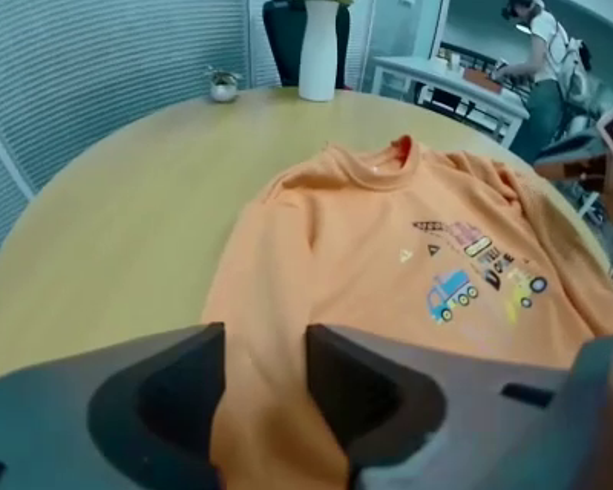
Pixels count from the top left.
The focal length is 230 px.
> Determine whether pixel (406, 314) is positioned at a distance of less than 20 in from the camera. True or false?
true
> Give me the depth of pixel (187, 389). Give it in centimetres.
6 cm
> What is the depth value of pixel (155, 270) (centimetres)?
18 cm
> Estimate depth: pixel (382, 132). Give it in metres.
0.42 m
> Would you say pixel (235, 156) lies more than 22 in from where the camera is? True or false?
false
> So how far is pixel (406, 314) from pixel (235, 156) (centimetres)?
29 cm
